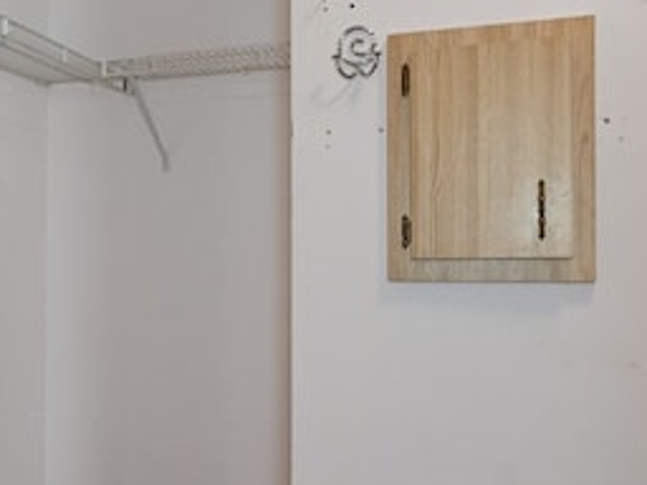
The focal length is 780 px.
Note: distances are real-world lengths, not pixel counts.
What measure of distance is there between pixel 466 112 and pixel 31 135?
60.7 inches

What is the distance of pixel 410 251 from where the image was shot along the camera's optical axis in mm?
1768

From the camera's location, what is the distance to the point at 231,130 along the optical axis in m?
2.62

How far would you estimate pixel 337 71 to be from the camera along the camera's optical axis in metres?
1.82

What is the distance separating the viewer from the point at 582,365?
1.74 meters

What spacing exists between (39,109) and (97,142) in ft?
0.78

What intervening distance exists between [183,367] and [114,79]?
40.2 inches

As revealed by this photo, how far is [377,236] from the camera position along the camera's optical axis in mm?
1801

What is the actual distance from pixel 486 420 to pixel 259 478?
1067 millimetres

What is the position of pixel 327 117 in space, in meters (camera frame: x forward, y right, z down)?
(1.83, 0.00, -0.29)

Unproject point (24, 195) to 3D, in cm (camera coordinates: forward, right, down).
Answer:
(254, -103, -16)

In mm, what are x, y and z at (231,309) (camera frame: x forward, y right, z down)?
(2609, -317, 224)

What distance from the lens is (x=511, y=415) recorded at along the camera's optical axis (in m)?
1.76

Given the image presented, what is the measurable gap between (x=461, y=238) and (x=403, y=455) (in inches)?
19.4

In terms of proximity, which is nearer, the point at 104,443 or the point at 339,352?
the point at 339,352

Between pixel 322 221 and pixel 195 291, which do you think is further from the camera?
pixel 195 291

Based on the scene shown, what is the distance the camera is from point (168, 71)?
251 centimetres

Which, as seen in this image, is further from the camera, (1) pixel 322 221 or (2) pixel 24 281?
(2) pixel 24 281

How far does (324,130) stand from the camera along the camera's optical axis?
1833mm

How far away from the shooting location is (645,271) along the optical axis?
5.65ft

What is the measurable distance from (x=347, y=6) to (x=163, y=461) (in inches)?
64.2
